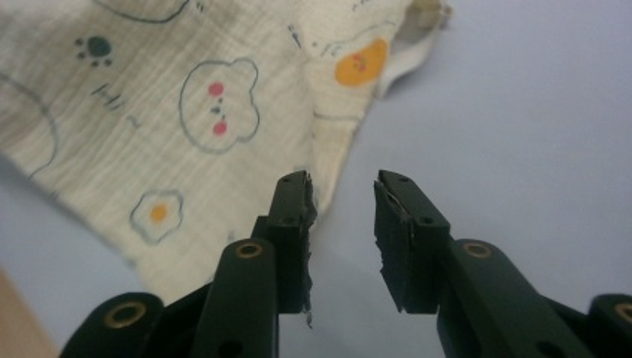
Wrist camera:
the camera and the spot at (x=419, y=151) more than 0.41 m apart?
no
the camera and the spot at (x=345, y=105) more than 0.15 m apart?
yes
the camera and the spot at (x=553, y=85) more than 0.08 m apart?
yes
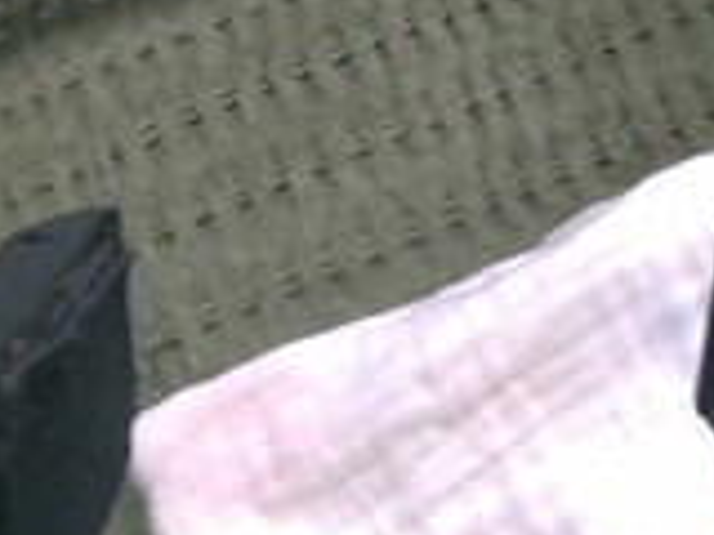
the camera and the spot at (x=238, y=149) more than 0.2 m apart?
yes
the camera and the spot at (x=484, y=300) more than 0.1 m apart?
yes
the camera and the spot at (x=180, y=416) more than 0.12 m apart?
yes
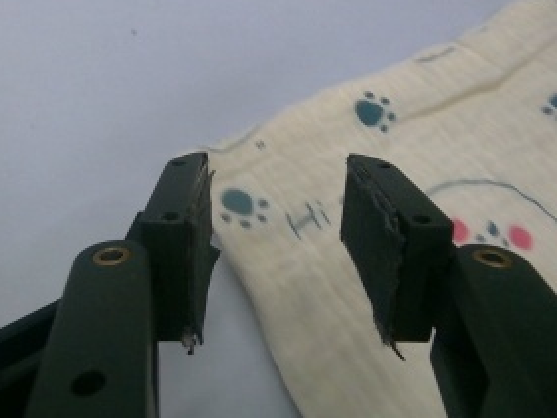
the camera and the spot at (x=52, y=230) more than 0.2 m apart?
no
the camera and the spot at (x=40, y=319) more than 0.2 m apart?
no
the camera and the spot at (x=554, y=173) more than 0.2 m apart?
no
